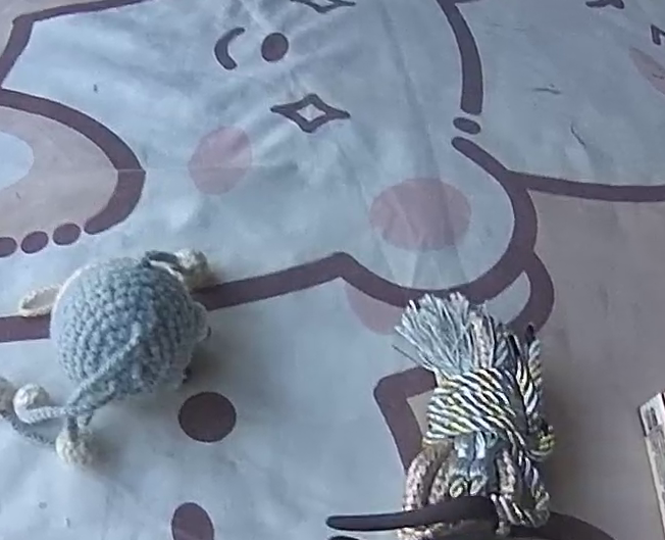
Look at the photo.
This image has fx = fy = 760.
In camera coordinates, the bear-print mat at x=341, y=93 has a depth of 39.4 cm.
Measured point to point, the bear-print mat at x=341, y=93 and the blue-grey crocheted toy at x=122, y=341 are 20.4 cm apart.
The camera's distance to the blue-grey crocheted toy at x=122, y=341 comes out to 24.4 cm.
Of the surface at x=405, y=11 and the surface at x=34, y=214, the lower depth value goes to the surface at x=34, y=214.
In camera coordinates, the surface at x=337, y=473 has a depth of 27.9 cm.
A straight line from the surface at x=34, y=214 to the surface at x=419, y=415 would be 18.9 cm long.
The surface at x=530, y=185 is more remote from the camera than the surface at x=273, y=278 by 6.1 cm.
